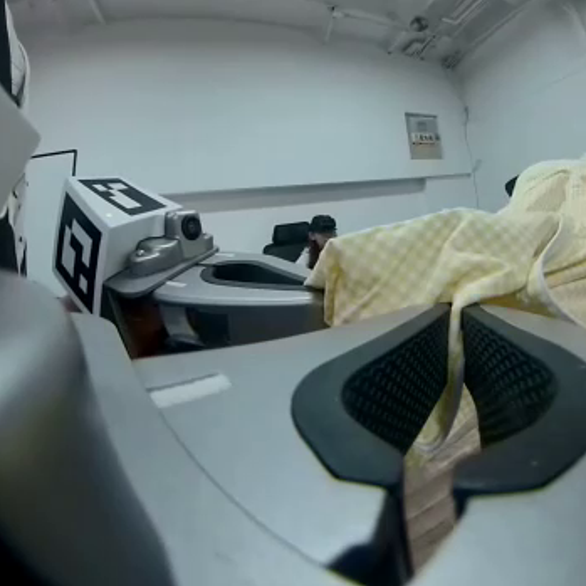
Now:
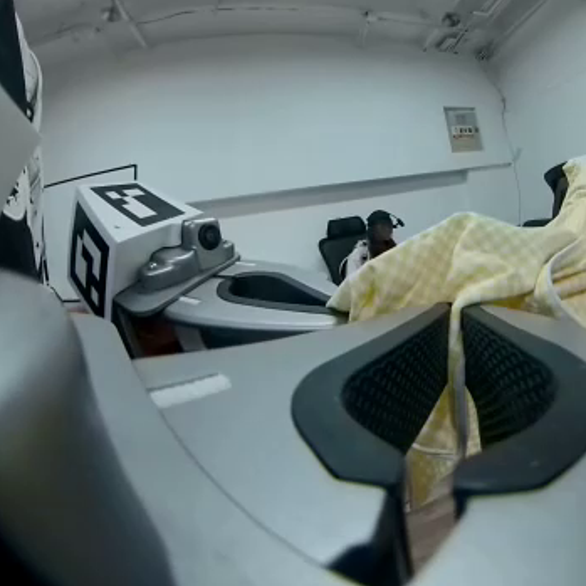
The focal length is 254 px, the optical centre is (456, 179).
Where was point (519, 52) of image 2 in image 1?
[485, 64]
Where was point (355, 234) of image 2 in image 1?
[302, 240]
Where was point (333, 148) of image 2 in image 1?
[285, 147]
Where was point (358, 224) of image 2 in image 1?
[306, 229]
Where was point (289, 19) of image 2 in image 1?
[253, 7]
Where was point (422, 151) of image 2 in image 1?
[380, 156]
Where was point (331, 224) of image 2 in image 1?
[278, 229]
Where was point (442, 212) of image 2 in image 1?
[397, 221]
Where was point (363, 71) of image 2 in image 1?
[324, 68]
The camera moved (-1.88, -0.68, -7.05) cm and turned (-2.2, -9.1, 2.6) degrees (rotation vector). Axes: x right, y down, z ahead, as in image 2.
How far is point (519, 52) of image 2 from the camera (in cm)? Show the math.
Match in image 1: (485, 64)
Lens distortion: too large to triangulate
Depth ≈ 294.8 cm
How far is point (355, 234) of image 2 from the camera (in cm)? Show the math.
Match in image 1: (302, 240)
Lens distortion: too large to triangulate
Depth ≈ 188.7 cm
